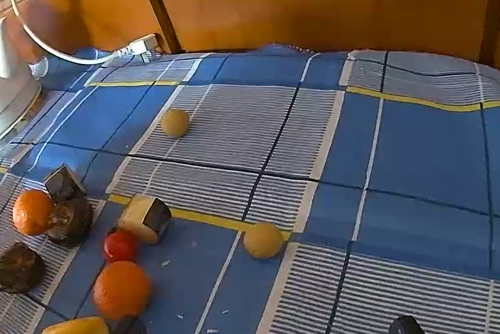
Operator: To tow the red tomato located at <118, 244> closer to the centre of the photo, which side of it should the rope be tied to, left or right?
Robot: Right.
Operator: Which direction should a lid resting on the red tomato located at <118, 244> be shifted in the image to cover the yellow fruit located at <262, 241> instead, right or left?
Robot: Right.
